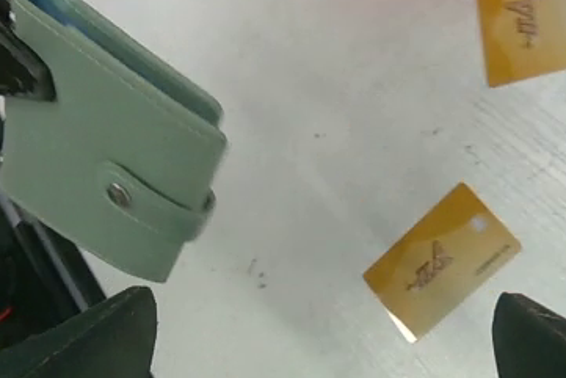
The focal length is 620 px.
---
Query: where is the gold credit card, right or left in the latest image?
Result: right
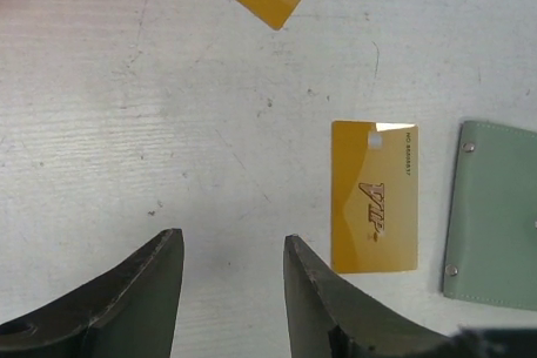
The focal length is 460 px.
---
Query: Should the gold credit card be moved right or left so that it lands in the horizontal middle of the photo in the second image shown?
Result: left
